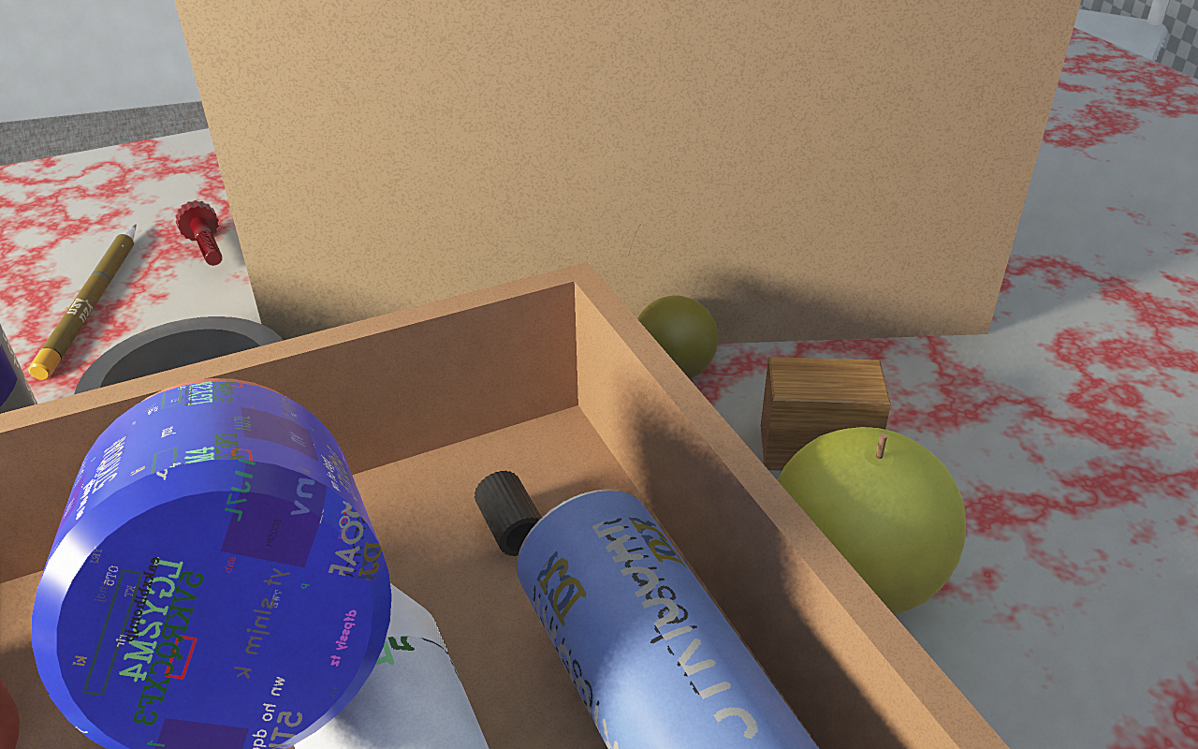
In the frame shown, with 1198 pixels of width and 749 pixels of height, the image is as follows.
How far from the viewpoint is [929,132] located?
46.5 centimetres

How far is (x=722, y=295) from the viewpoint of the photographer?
51.6 centimetres

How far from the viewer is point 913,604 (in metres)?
0.369

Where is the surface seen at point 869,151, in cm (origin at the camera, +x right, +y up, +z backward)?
(12.6, 10.4, -47.0)

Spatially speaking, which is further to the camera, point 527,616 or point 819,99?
point 819,99

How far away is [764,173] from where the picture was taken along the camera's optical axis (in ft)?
1.557

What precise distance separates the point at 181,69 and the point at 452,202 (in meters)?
2.775

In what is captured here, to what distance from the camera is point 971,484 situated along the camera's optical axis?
451 mm

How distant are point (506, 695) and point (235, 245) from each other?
373 mm

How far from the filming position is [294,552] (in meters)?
0.255

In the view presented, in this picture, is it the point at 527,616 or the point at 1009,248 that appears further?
the point at 1009,248

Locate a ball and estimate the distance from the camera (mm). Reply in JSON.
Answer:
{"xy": [682, 331], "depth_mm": 482}

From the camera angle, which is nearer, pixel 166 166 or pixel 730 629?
pixel 730 629

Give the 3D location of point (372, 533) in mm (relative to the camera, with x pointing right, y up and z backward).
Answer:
(-60, -42, -267)

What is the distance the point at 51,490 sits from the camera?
39.5 centimetres

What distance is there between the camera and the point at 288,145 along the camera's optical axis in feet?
1.494

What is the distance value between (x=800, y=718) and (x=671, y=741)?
91 millimetres

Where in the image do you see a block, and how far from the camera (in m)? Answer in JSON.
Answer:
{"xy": [818, 402], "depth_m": 0.432}

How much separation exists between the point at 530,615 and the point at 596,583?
0.079 m
